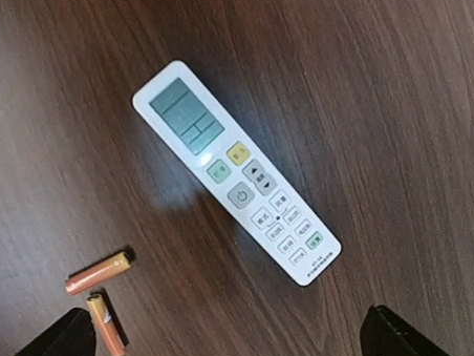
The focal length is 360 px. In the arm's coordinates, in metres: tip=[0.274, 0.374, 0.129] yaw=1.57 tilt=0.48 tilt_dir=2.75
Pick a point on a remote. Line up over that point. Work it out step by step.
Remote: at (174, 102)
Going straight down, the gripper lands at: (191, 240)
Gap right in the image ~ -0.009 m
Gap up in the image ~ 0.078 m
Image right, in the arm's axes = (cos(yaw), sin(yaw)) = (cos(1.57), sin(1.57)) = (0.001, 1.000)
Image up, in the arm's axes = (-sin(yaw), cos(yaw)) = (-1.000, 0.001)
Move = gap right * image right + gap up * image up = -0.009 * (0.001, 1.000) + 0.078 * (-1.000, 0.001) = (-0.078, -0.009) m
Target = tip + move = (0.274, 0.374) + (-0.078, -0.009) = (0.196, 0.365) m
Length of the move = sqrt((-0.078)**2 + (-0.009)**2) = 0.079 m
Lined up before the move (within 0.02 m)? 0.079 >= 0.02, so no
